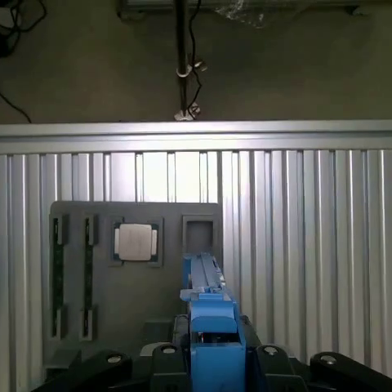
Quick check: how far is pixel (270,40) from the disk at (211,314)? That's roughly 1.335 m.
Is pixel (254,65) or the disk at (211,314) the nearer one? The disk at (211,314) is nearer the lens.
What is the depth value of pixel (0,170)? I'd estimate 0.385 m.
